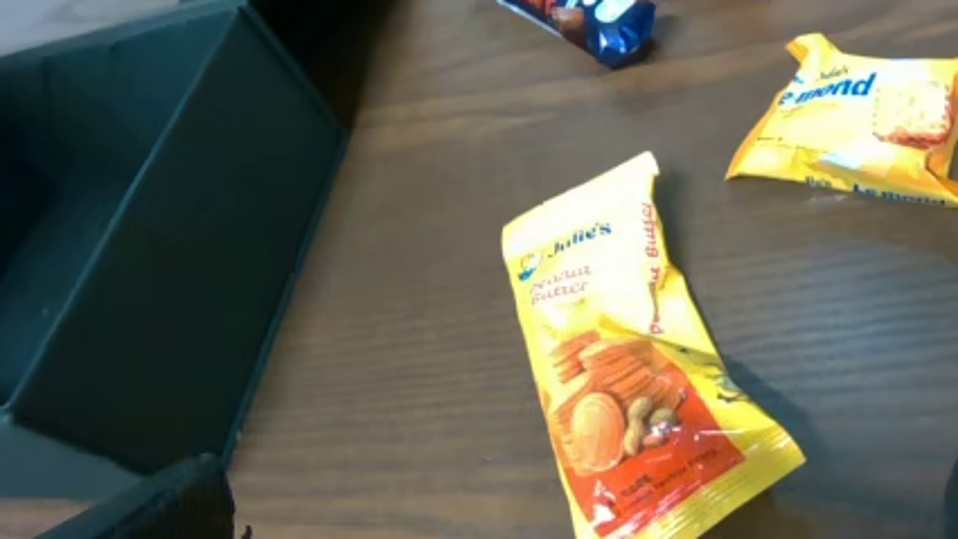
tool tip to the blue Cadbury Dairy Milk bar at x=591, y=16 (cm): 25.3
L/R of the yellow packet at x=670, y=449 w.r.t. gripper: right
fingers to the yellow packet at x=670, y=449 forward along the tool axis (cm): 8.1
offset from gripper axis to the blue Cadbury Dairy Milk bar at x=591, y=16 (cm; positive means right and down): (0.4, -2.9)
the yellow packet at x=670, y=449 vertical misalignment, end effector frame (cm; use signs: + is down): 5.9
